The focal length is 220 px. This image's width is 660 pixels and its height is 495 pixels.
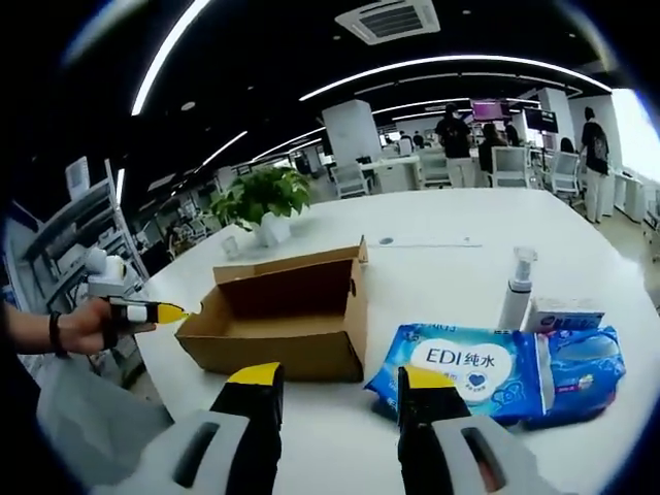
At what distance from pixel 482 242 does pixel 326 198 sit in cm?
427.9

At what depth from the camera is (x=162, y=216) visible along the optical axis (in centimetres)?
426.7

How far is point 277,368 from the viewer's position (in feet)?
0.31

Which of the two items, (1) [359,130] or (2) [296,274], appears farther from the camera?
(1) [359,130]

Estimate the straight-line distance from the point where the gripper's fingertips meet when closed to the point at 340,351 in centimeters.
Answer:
9.3

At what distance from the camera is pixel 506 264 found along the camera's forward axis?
0.34 meters

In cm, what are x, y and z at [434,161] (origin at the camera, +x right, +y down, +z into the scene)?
(134.7, -148.0, 264.2)

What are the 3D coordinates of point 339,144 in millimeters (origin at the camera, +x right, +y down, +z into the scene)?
(-1, -3031, 4892)

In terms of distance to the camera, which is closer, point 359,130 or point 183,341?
point 183,341

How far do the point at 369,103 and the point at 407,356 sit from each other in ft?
20.71

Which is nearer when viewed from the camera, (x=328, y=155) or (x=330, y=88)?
(x=330, y=88)

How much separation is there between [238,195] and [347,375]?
60.8 centimetres

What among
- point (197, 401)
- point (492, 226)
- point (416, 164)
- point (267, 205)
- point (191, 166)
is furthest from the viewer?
point (191, 166)

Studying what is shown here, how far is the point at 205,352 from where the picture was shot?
0.874 feet

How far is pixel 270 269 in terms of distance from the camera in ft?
1.76

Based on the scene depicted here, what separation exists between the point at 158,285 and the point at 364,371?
120.9 centimetres

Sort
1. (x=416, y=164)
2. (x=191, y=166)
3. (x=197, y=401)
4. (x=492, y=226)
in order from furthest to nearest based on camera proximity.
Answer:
1. (x=191, y=166)
2. (x=416, y=164)
3. (x=492, y=226)
4. (x=197, y=401)

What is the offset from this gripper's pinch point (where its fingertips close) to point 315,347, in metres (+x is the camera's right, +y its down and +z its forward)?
(-0.037, 0.030, 0.088)

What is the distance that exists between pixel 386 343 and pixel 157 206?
646.8 cm

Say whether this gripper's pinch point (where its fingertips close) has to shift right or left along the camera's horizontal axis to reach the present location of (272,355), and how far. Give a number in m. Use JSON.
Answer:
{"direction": "left", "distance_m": 0.091}

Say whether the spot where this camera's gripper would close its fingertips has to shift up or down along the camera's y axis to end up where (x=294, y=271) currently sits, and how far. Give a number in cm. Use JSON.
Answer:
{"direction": "up", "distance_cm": 4.4}

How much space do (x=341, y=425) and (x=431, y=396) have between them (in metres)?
0.17

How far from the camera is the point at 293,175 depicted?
0.75 metres

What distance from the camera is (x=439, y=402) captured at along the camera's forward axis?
2.65 inches

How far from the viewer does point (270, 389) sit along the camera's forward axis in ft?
0.25

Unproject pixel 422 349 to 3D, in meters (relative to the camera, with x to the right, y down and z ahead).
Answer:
(0.090, 0.091, 0.214)

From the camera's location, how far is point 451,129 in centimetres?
201.9
